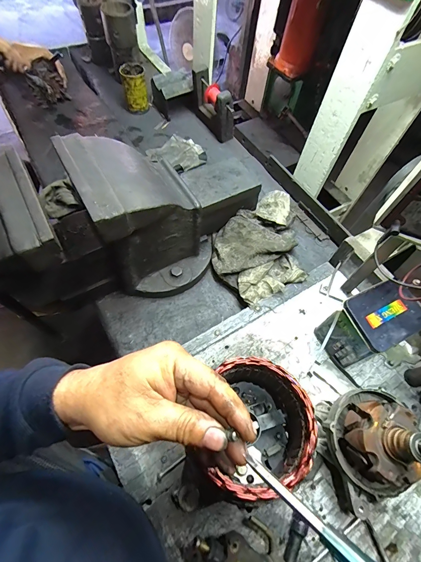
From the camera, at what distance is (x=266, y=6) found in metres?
1.089

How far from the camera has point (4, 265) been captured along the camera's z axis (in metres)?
0.380

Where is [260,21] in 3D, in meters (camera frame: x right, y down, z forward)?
(0.202, -1.041, 1.142)

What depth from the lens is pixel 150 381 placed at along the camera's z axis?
210 mm

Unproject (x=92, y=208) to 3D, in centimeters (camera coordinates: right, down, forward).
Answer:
(-16.4, -10.0, 39.4)

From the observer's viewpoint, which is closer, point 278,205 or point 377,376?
point 377,376

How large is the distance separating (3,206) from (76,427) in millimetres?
321

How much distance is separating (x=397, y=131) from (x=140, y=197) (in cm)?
87.5

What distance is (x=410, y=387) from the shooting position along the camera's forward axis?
1.755 ft

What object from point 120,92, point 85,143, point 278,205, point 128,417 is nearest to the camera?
point 128,417

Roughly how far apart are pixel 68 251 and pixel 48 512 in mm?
359

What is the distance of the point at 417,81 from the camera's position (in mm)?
676

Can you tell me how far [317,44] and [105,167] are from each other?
805 mm

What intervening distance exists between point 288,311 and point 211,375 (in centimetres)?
41.8

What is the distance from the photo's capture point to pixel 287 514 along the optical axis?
0.437 m

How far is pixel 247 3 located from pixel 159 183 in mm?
2235

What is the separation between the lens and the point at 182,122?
0.939m

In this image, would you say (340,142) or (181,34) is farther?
(181,34)

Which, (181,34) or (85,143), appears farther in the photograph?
(181,34)

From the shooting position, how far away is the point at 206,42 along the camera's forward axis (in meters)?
1.020

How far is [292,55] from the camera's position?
891mm

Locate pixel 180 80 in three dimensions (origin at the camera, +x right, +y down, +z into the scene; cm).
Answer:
(-9.4, -62.9, 89.3)

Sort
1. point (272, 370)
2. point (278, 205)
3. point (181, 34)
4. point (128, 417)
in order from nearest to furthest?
point (128, 417) → point (272, 370) → point (278, 205) → point (181, 34)
